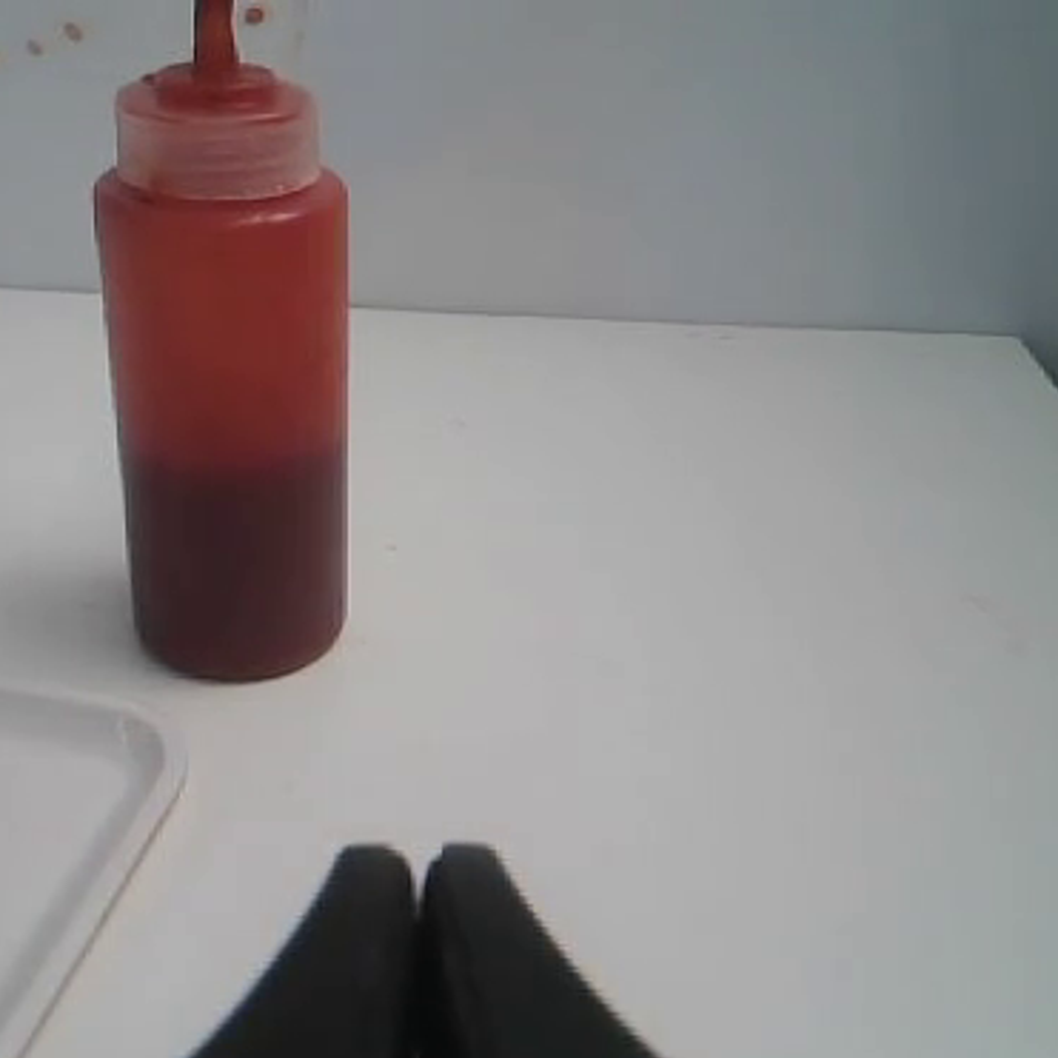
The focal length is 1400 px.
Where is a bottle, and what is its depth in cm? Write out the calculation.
Pixel: (221, 386)
Edge pixels: (109, 342), (346, 342)
Apparent size = 346 − 109 = 237 px
Real size ≈ 6.8 cm
Depth = focal length × real size / apparent size = 1400 × 6.8 / 237 = 40.2 cm
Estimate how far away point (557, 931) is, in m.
0.365
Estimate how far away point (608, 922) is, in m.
0.367
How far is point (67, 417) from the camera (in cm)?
60.8
